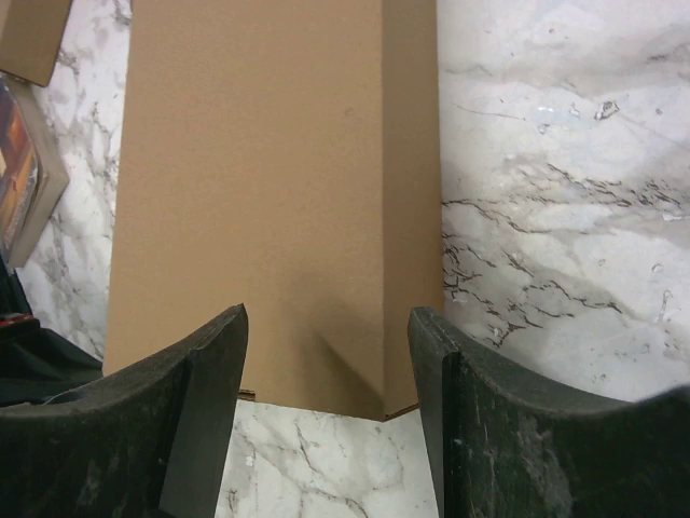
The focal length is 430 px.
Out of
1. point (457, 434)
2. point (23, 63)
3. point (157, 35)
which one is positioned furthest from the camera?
point (23, 63)

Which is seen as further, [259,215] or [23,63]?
[23,63]

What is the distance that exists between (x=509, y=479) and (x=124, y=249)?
0.238 metres

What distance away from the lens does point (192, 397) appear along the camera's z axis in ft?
0.305

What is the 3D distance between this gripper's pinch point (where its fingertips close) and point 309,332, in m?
0.023

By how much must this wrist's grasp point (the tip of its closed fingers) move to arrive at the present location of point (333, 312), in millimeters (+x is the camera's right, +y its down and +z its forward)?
(2, 1, 14)

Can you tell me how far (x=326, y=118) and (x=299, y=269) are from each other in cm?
6.3

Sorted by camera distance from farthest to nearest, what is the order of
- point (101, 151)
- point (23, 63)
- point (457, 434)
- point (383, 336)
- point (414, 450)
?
point (23, 63) → point (101, 151) → point (414, 450) → point (383, 336) → point (457, 434)

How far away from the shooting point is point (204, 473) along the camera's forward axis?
0.332 feet

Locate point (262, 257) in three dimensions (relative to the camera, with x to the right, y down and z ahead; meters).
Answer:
(-0.037, -0.002, 0.186)

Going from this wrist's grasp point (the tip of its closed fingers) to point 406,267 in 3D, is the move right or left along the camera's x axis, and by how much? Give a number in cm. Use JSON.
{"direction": "right", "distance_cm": 3.1}

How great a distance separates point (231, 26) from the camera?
0.699 ft

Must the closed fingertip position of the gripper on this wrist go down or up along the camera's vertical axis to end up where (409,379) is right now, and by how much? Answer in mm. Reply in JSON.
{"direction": "down", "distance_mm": 27}

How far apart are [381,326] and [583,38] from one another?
15.5 cm

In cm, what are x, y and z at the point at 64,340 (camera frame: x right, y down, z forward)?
(-19.4, 5.4, 28.8)

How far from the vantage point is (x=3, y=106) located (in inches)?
19.54

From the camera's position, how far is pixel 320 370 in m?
0.163

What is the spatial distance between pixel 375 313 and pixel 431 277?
0.160ft

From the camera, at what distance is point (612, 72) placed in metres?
0.176

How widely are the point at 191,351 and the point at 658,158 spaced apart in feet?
0.597

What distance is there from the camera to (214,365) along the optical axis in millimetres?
108

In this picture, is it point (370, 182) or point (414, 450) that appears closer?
point (370, 182)

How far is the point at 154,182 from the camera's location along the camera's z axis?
23.4 cm

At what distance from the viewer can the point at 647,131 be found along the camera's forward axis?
0.167m

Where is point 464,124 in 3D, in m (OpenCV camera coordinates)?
(0.058, -0.067, 0.209)

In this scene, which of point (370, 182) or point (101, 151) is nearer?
point (370, 182)

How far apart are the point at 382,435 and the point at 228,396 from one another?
4.66 inches
